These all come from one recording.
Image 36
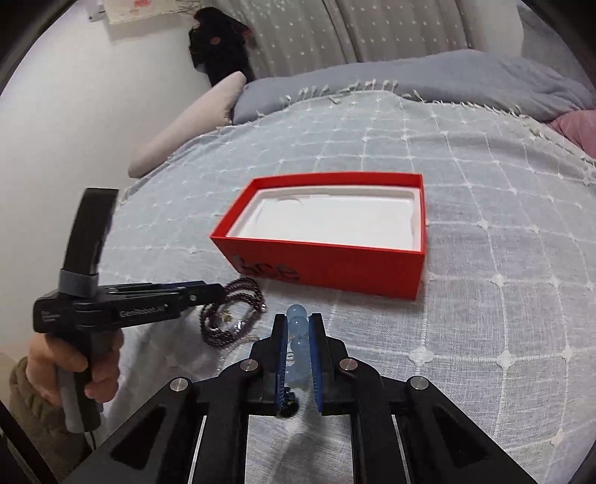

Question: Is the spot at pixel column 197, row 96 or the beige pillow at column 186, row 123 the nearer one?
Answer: the beige pillow at column 186, row 123

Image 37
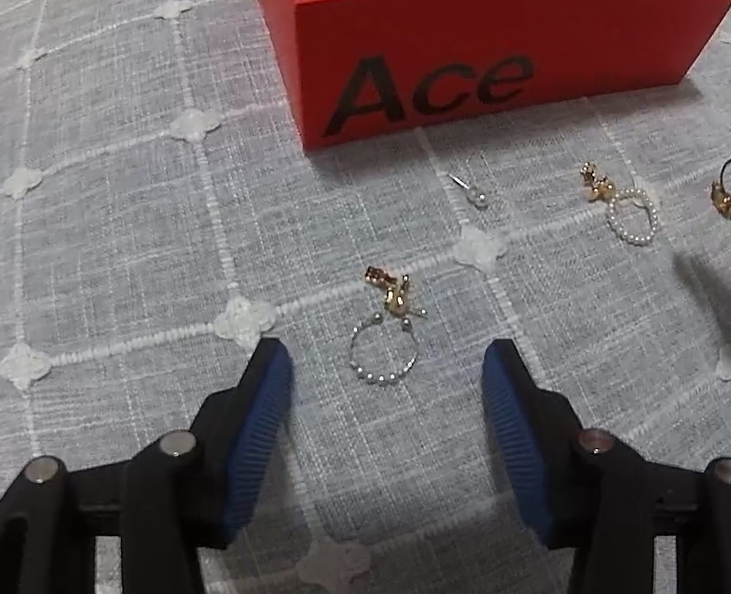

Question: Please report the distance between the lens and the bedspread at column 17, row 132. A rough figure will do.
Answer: 0.14 m

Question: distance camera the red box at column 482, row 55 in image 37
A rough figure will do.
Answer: 0.12 m

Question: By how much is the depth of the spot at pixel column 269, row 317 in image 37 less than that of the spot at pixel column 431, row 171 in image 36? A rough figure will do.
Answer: 0.12 m

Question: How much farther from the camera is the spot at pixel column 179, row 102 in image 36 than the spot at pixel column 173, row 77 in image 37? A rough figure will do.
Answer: 1.28 m

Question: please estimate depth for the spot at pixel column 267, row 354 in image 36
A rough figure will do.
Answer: 0.09 m

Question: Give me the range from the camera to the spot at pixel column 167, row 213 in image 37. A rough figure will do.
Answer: 0.14 m

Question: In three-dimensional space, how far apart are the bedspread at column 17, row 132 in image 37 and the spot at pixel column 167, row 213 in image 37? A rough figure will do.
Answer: 0.09 m

